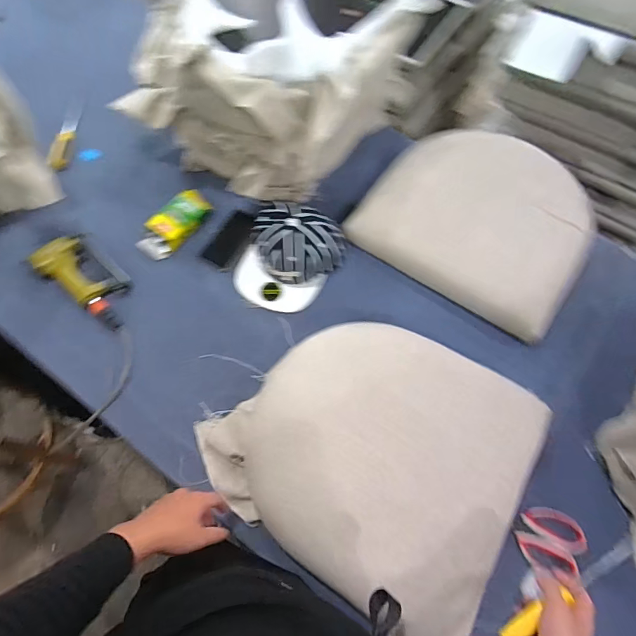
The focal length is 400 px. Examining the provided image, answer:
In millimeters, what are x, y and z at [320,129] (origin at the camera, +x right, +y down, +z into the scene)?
(1, -344, 753)

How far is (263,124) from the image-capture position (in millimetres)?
746

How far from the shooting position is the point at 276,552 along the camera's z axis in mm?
653

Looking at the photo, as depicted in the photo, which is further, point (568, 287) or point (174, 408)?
point (568, 287)

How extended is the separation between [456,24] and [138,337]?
1.523 metres

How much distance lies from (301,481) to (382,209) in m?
0.618

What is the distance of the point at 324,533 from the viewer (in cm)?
60.9

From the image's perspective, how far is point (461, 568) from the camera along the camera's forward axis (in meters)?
0.611

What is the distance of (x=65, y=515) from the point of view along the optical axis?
1.331 meters

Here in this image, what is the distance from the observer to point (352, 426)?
0.672m

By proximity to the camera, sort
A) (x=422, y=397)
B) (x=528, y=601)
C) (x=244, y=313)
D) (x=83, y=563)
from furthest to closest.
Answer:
(x=244, y=313)
(x=422, y=397)
(x=528, y=601)
(x=83, y=563)

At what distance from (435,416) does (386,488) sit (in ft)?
0.484

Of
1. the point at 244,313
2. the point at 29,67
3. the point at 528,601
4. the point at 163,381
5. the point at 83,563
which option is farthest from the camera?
the point at 29,67

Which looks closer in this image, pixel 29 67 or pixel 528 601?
pixel 528 601

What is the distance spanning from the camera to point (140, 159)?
0.966m

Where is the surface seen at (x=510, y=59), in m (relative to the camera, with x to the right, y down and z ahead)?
(0.522, -0.706, 1.167)

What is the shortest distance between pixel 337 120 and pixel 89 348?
2.137ft

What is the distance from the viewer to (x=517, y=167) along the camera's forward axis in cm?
93.4

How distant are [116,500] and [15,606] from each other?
118.5 centimetres

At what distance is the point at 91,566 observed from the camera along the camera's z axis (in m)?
0.411

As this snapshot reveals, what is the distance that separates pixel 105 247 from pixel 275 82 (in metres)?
0.507

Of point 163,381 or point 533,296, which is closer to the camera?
point 163,381

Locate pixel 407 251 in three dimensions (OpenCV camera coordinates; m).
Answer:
(0.201, -0.149, 0.943)
